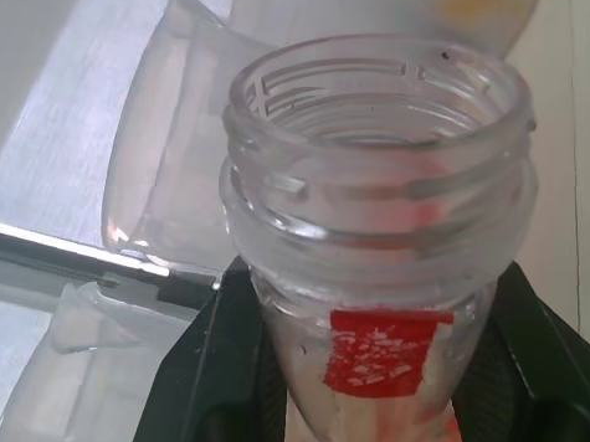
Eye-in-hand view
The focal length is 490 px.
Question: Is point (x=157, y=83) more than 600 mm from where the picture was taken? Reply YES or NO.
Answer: NO

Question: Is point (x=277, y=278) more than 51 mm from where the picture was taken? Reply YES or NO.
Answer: YES

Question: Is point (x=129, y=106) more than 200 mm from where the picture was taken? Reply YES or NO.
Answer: YES

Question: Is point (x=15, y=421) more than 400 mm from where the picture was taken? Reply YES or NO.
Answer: NO

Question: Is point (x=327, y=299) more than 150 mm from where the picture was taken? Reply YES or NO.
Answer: NO

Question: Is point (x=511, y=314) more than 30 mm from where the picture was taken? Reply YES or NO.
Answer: YES

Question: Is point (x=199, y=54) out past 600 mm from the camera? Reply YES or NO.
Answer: NO

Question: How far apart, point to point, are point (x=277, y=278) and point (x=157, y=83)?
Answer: Measured in 3D, the distance from point (x=277, y=278) to point (x=157, y=83) is 336 mm.

